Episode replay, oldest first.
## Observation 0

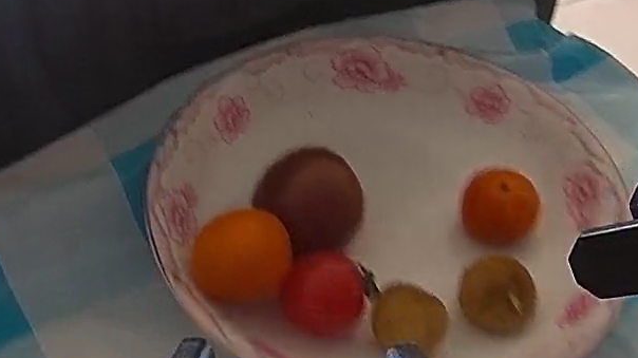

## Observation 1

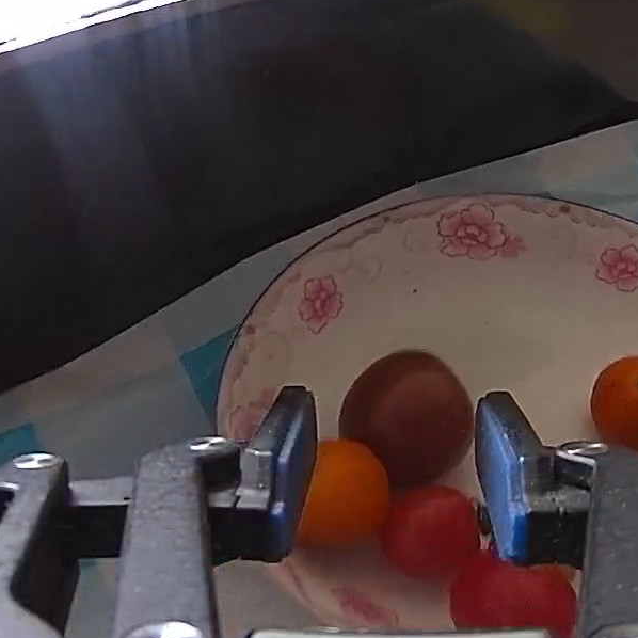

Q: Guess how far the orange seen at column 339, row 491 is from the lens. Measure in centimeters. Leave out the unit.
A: 20.4
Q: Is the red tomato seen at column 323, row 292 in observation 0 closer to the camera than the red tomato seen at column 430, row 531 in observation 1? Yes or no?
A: No
